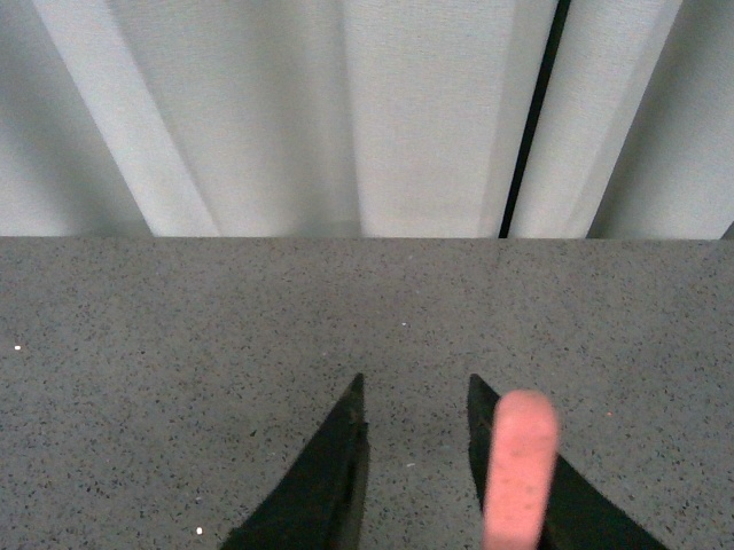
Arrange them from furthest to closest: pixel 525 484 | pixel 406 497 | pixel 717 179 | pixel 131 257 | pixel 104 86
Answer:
pixel 131 257 → pixel 717 179 → pixel 104 86 → pixel 406 497 → pixel 525 484

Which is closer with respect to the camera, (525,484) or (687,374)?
(525,484)

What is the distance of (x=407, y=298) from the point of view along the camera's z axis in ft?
1.109

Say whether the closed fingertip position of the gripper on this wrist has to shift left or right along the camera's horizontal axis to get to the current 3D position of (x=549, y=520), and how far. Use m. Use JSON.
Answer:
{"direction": "right", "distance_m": 0.017}

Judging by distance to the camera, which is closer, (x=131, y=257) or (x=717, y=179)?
(x=717, y=179)

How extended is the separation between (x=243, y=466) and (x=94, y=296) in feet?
0.642

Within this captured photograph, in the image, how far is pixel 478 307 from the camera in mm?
330

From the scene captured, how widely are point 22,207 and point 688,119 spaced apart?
0.537 metres

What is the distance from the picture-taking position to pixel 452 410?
10.89 inches

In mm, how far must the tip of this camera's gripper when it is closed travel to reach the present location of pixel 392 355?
206

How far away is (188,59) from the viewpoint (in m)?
0.276

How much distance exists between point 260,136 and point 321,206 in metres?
0.093

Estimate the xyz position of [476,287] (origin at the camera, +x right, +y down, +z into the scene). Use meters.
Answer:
(0.082, 0.005, 0.344)

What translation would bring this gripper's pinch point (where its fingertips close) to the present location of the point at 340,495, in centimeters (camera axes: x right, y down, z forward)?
(-1.2, 0.8, -3.6)

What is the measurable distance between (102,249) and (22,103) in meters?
0.122

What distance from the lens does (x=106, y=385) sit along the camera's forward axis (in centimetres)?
29.7

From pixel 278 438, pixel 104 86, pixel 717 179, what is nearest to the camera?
pixel 278 438

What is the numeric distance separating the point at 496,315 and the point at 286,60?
226 mm

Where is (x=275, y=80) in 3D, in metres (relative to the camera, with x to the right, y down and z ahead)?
(-0.062, -0.136, 0.308)

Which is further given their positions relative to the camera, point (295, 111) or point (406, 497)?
point (295, 111)

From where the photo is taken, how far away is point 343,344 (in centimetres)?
31.3

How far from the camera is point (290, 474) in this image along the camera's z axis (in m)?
0.069

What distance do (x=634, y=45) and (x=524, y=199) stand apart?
130mm

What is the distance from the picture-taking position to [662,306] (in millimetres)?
325

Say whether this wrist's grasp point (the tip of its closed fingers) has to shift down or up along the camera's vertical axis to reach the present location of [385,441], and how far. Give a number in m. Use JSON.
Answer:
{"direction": "down", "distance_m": 0.071}

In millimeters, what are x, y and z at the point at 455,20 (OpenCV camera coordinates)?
(50, -147, 255)

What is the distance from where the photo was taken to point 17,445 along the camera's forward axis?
27.1cm
